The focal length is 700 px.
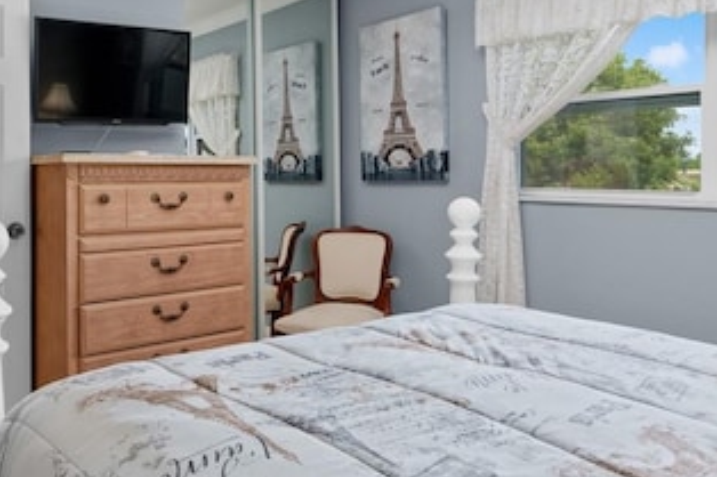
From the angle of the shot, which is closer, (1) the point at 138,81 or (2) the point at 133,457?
(2) the point at 133,457

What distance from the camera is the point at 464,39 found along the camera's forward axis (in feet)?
12.4

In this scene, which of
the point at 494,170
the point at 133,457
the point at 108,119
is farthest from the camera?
the point at 494,170

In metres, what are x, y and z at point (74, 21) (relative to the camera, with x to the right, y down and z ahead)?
(-1.26, -0.96, 2.87)

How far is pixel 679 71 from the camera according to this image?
3165mm

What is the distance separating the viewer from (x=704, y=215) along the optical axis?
3042 millimetres

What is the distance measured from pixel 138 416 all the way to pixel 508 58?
2934mm

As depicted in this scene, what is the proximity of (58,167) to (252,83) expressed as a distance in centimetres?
178

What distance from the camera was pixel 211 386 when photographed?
128 cm

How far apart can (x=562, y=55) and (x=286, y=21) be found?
5.80 ft

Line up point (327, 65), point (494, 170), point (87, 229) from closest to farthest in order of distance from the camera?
point (87, 229)
point (494, 170)
point (327, 65)

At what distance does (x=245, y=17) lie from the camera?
13.5ft

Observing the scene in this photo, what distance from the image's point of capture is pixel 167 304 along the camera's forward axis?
2.81m

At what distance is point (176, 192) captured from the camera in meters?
2.83

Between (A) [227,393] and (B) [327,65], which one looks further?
(B) [327,65]

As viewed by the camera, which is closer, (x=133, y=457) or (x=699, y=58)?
(x=133, y=457)

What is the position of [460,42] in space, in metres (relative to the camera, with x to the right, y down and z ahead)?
(0.53, -1.06, 3.80)

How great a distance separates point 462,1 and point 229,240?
1.84m

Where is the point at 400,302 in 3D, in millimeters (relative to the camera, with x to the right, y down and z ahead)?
(219, 359, 4259)

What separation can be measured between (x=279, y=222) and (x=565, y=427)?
132 inches

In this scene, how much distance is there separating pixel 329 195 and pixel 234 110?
827 millimetres

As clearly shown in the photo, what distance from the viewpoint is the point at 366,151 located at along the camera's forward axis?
435cm

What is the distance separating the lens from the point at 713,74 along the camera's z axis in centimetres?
302
